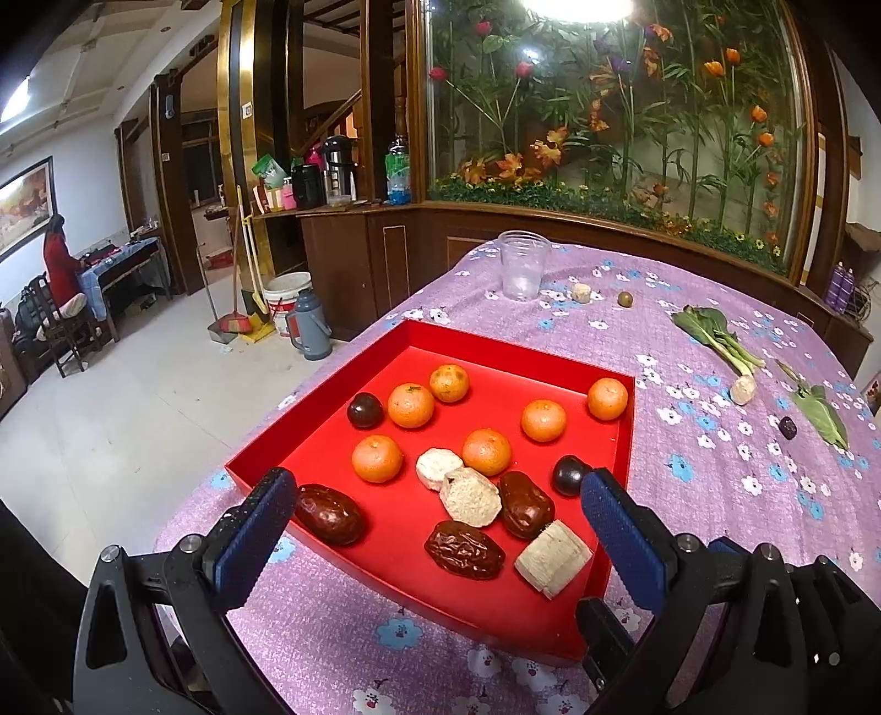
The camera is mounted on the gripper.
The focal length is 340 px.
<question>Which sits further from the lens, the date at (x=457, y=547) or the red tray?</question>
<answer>the red tray</answer>
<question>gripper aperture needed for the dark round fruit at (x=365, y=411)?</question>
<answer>about 2.8 cm</answer>
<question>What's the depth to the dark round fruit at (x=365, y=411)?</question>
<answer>about 25.7 cm</answer>
